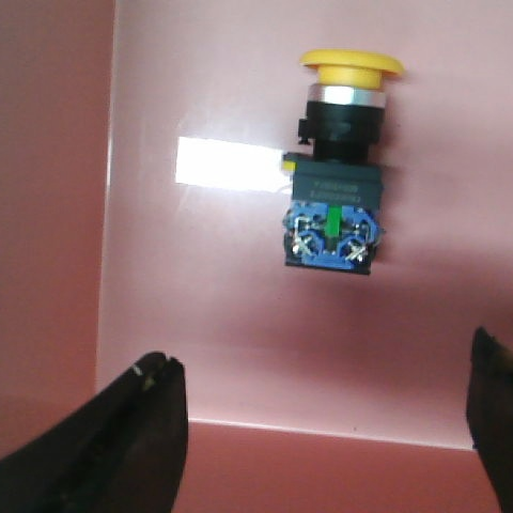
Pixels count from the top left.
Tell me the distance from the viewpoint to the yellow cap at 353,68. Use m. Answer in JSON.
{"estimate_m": 0.182}
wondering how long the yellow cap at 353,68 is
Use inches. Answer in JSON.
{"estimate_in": 1.4}
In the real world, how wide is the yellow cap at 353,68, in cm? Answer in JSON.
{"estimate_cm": 1.1}
